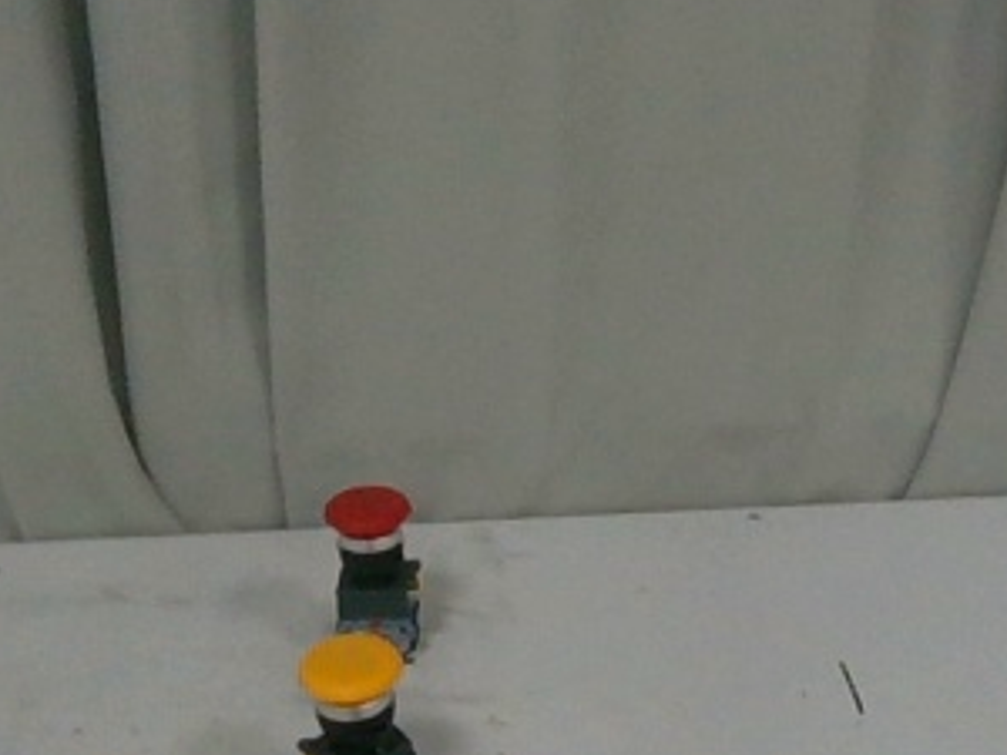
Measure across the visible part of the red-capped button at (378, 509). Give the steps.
True span ~ 3.6 cm
Edge pixels: (326, 523), (408, 502)
Span in pixels = sqrt((408 - 326)**2 + (523 - 502)**2) = 85 px
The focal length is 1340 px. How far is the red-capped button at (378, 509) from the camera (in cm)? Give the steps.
Distance = focal length * true span / span in pixels = 1340 * 3.6 / 85 = 56.8 cm
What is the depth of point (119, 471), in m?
0.69
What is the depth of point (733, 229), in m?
0.62
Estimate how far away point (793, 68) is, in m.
0.58
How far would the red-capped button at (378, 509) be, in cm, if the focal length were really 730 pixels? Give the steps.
Distance = focal length * true span / span in pixels = 730 * 3.6 / 85 = 30.9 cm
